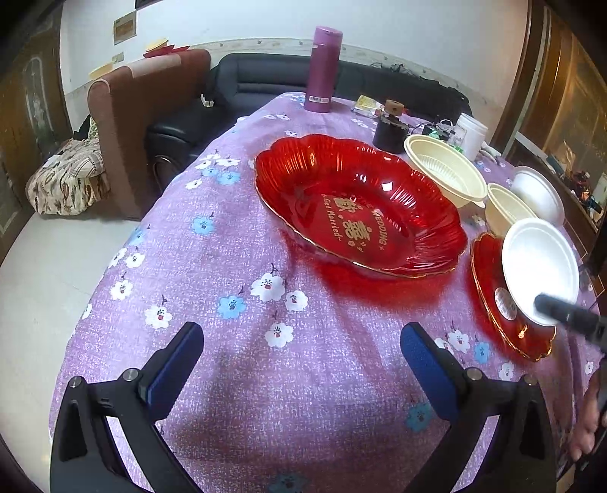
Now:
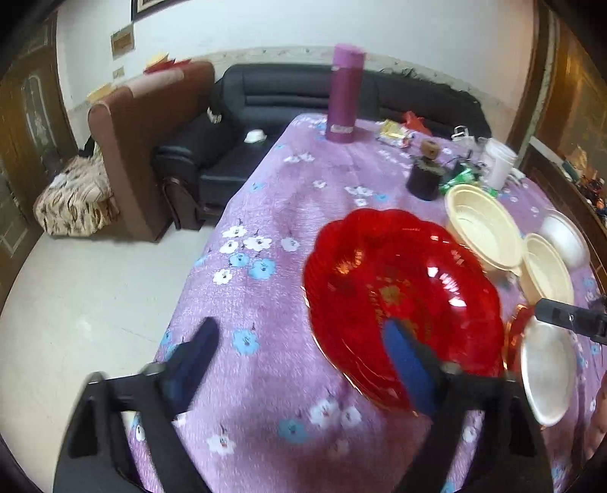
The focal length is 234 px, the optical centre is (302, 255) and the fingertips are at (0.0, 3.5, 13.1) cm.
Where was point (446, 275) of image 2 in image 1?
[401, 191]
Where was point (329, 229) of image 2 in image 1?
[285, 141]
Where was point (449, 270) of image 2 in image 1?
[403, 187]
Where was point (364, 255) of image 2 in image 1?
[320, 168]
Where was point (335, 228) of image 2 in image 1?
[291, 140]
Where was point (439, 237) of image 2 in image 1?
[392, 159]
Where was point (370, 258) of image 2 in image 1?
[325, 174]
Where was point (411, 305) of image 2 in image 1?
[365, 215]
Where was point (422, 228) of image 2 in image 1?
[376, 153]
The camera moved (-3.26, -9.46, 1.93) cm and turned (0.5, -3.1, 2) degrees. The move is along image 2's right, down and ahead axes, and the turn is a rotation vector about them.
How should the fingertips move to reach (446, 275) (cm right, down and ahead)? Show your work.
Match in image 1: (401, 191)
Lens distortion: too large to triangulate
Depth by eye ≈ 21.6 cm
Right of the camera ≈ 15.5 cm
Down from the camera ≈ 2.1 cm
From the fingertips = (right, down, depth) − fingertips = (15.5, 2.1, 21.6) − (0.0, 3.5, 13.1) = (15.5, -1.4, 8.5) cm
If I closed now, would that point be between the fingertips? no
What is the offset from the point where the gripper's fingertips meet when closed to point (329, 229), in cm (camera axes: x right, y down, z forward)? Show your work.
Match in image 1: (285, 141)
Lens distortion: too large to triangulate
Depth by eye ≈ 20.3 cm
Right of the camera = (x − centre x) × depth ÷ focal length = (329 − 302) × 20.3 ÷ 234 = 2.3 cm
Down from the camera = (y − centre y) × depth ÷ focal length = (229 − 255) × 20.3 ÷ 234 = -2.3 cm
From the fingertips = (right, down, depth) − fingertips = (2.3, -2.3, 20.3) − (0.0, 3.5, 13.1) = (2.3, -5.8, 7.2) cm
If I closed now, would that point be between the fingertips? no
